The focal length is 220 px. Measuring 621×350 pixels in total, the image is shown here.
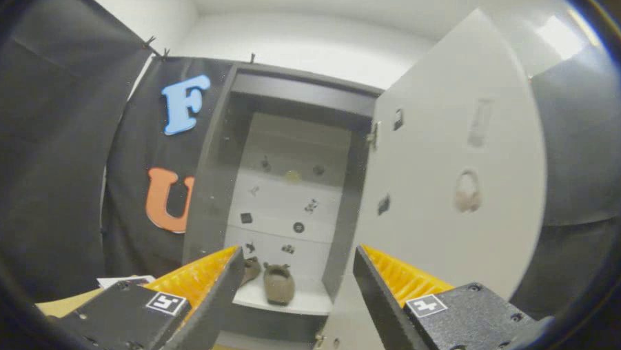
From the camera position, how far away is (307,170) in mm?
742

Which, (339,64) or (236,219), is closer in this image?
(236,219)

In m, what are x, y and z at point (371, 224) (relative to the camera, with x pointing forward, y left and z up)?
(0.415, -0.119, -0.111)

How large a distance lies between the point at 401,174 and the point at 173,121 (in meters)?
1.02

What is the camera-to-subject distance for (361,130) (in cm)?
65.3

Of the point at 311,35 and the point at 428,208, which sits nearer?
the point at 428,208

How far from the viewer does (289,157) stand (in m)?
0.74

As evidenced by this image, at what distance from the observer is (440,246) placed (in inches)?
7.98

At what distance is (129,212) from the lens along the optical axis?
2.519 ft

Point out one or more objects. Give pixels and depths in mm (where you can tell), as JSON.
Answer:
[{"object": "lowest white shelf", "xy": [305, 304], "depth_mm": 504}, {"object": "white sheet", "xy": [110, 282]}, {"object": "dark shoe cabinet", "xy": [214, 187], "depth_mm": 540}]

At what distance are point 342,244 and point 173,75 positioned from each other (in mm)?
1247

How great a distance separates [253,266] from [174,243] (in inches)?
17.73

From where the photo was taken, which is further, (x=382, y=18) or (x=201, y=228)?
(x=382, y=18)

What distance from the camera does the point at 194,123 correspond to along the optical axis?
91.5cm

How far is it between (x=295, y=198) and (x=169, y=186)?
0.58 meters

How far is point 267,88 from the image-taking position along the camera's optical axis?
518 millimetres

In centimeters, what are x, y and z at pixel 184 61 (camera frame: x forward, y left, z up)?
(96.2, 72.2, 73.9)

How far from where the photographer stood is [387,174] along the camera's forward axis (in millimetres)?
404
